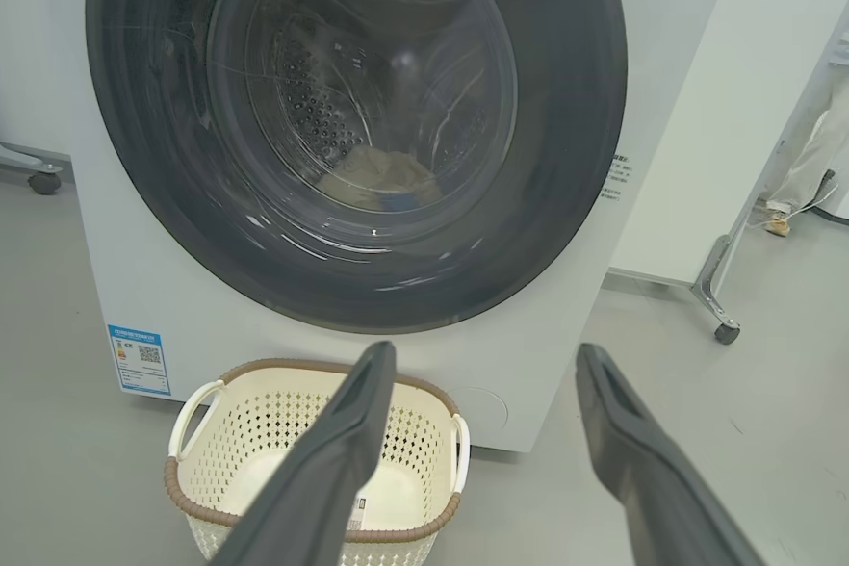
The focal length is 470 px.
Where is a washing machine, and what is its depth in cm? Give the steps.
Location: (366, 122)
Opposite edges: (79, 202), (632, 202)
Span in the image = 632 - 79 = 553 px
Real span ~ 56.8 cm
Depth = focal length * real span / span in the image = 470 * 56.8 / 553 = 48.3 cm
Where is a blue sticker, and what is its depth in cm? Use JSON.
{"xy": [135, 344], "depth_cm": 56.1}
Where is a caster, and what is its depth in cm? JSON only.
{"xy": [45, 182], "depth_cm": 103.5}
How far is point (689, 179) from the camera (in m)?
1.144
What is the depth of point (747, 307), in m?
1.435
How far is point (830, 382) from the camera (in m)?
1.142
